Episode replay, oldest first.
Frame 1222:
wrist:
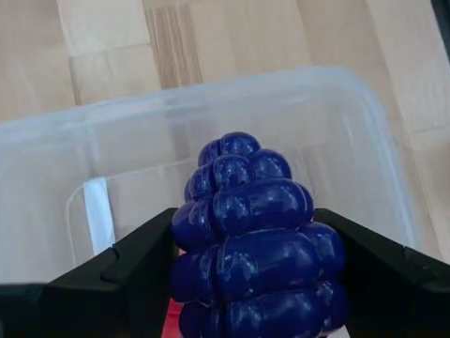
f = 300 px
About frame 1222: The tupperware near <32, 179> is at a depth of 15.8 cm.
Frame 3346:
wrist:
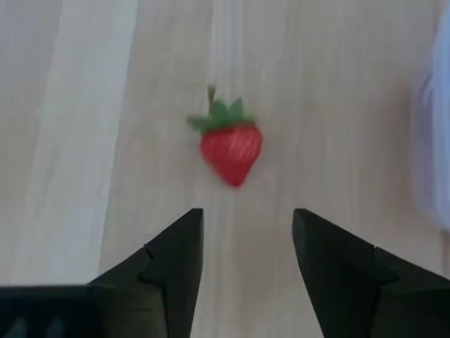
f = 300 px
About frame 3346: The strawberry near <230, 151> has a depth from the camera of 14.7 cm.
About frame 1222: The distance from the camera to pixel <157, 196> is 16.4 cm.
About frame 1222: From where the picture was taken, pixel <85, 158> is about 16.2 cm away.
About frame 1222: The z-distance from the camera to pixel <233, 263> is 7.2 cm.
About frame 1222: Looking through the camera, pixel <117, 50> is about 17.2 cm away.
